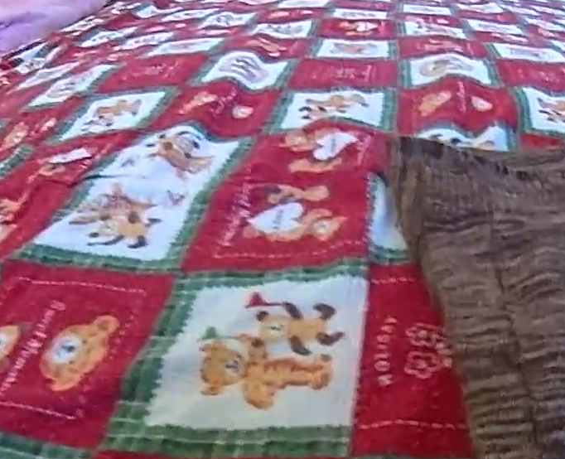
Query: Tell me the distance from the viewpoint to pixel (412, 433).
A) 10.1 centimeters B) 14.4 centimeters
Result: B)
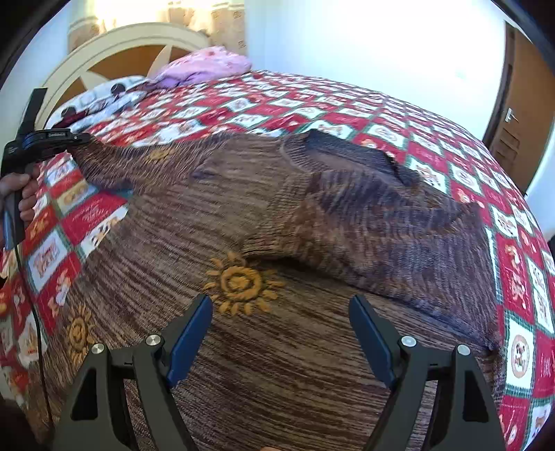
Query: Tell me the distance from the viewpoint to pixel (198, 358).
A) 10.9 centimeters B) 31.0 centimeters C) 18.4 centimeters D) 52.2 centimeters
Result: A)
